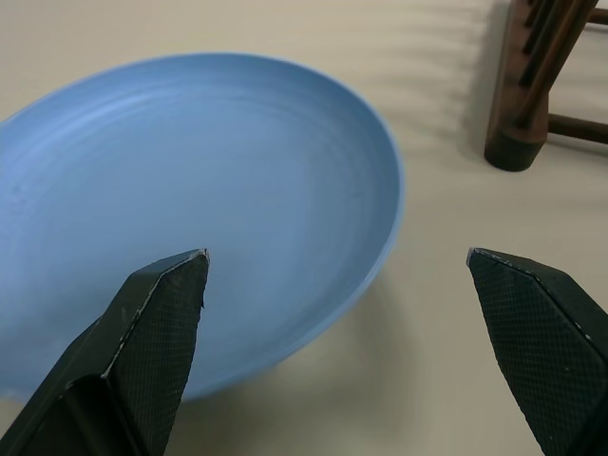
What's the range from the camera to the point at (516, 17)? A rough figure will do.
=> About 26 cm from the camera.
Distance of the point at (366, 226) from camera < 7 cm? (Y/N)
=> N
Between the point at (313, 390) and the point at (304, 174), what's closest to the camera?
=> That's the point at (313, 390).
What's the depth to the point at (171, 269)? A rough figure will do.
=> It's roughly 8 cm from the lens.
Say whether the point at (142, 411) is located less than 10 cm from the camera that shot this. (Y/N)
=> Y
